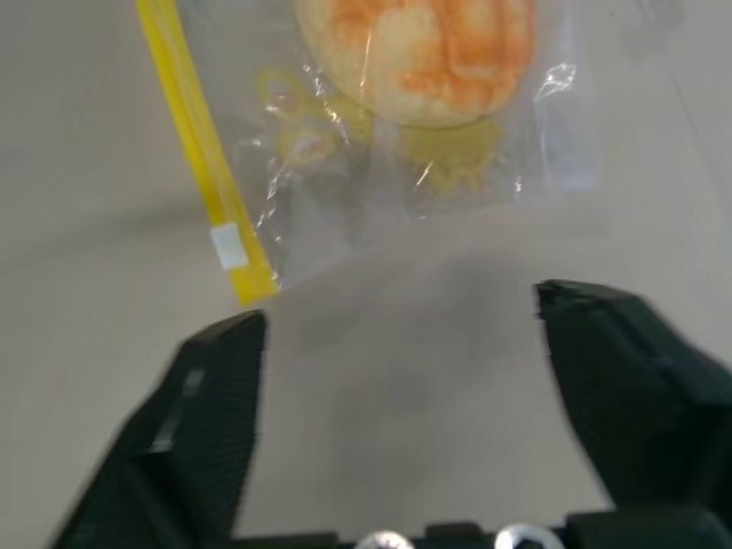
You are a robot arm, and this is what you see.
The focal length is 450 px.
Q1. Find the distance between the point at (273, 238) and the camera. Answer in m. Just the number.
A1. 0.13

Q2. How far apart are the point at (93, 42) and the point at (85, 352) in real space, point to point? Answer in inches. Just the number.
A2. 4

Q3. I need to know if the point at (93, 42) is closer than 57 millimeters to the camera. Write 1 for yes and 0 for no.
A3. 0

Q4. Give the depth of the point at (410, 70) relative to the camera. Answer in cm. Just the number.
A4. 15

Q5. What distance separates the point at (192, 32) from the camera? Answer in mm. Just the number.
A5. 137

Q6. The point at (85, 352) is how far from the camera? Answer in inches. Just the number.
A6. 5

